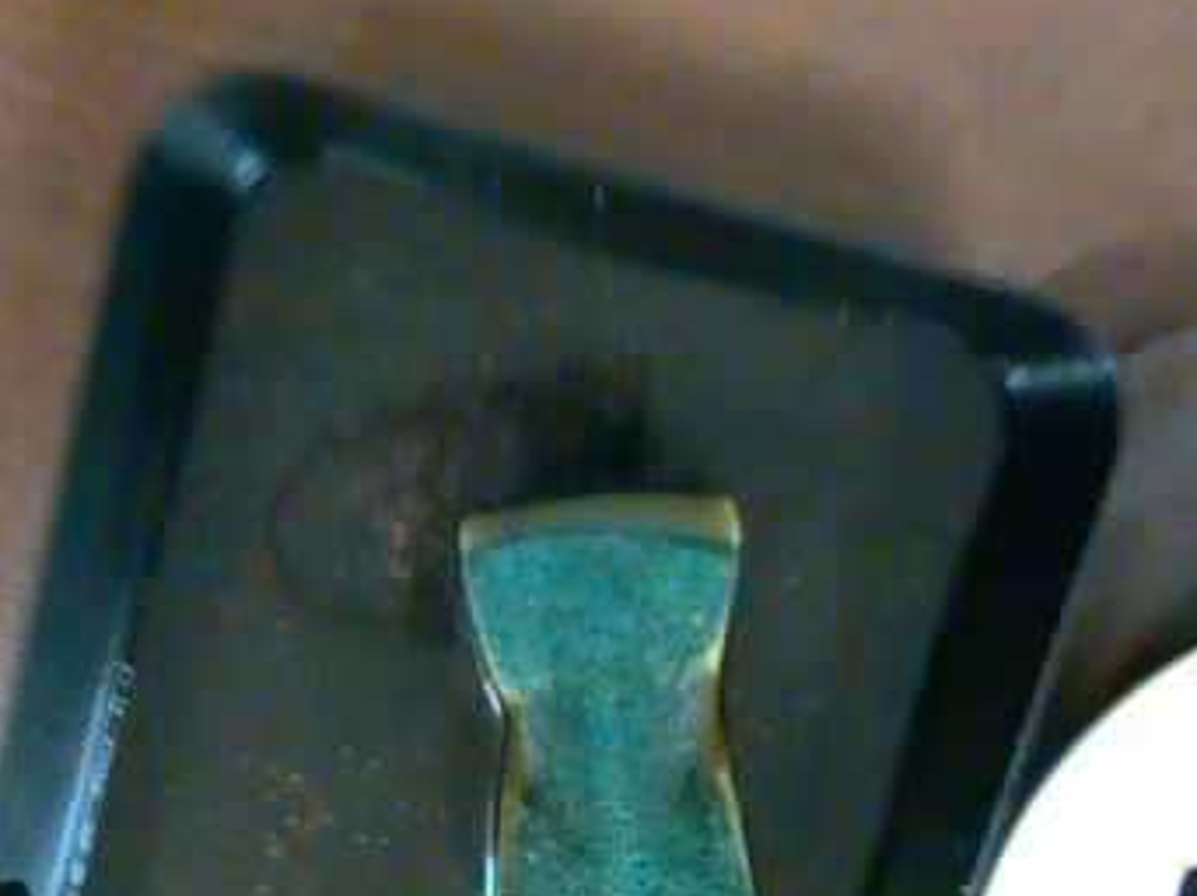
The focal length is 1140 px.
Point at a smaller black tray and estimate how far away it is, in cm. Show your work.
Location: (439, 327)
Edges: (43, 584), (984, 831)
Span in pixels = √((984 − 43)² + (831 − 584)²) = 973 px
Physical span ≈ 20.1 cm
Depth = focal length × physical span ÷ span in pixels = 1140 × 20.1 ÷ 973 = 23.5 cm
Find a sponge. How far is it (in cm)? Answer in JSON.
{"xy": [600, 575], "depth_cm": 22.1}
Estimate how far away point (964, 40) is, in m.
0.244
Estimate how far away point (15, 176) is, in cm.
24.3
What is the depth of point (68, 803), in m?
0.255
